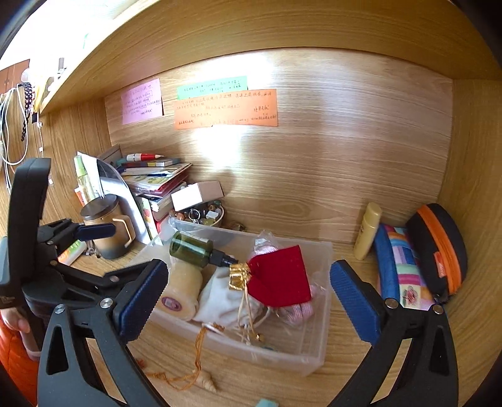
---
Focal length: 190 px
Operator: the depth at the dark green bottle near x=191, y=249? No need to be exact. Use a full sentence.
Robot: The dark green bottle near x=191, y=249 lies at roughly 25 centimeters from the camera.
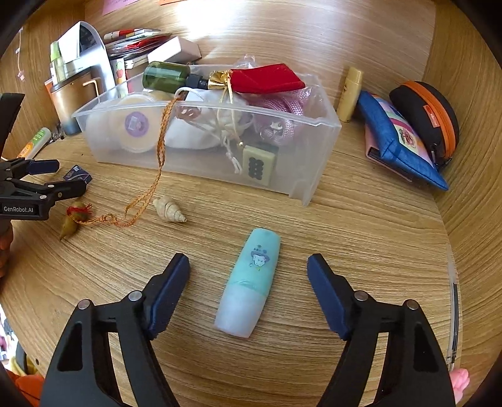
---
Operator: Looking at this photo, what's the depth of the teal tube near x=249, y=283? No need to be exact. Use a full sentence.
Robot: Along the camera's viewing axis, the teal tube near x=249, y=283 is 10 centimeters out.
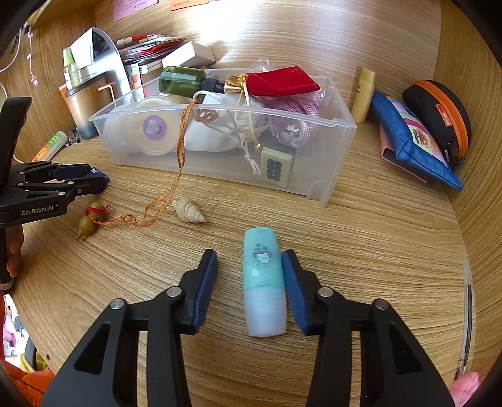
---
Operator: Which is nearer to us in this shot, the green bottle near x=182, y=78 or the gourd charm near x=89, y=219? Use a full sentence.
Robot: Measured from the camera, the closer of the green bottle near x=182, y=78 and the gourd charm near x=89, y=219 is the gourd charm.
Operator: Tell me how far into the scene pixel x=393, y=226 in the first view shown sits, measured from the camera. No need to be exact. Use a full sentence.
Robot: From the lens, pixel x=393, y=226 in the first view shown is about 27 centimeters away.
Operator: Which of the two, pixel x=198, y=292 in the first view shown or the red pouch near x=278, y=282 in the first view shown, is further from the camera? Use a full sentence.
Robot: Between pixel x=198, y=292 in the first view shown and the red pouch near x=278, y=282 in the first view shown, the more distant from the lens is pixel x=198, y=292 in the first view shown.
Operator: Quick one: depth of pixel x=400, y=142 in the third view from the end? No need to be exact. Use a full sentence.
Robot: Pixel x=400, y=142 in the third view from the end appears at a camera distance of 23 centimeters.
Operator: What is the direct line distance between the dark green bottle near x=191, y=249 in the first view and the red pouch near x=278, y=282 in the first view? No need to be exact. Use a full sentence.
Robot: The distance separating the dark green bottle near x=191, y=249 in the first view and the red pouch near x=278, y=282 in the first view is roughly 12 centimeters.
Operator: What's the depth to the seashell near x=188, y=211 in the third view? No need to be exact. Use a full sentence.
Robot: The depth of the seashell near x=188, y=211 in the third view is 14 centimeters.
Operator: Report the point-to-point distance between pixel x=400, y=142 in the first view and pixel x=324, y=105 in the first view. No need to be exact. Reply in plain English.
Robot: Straight-line distance, pixel x=400, y=142 in the first view to pixel x=324, y=105 in the first view: 14 centimeters.
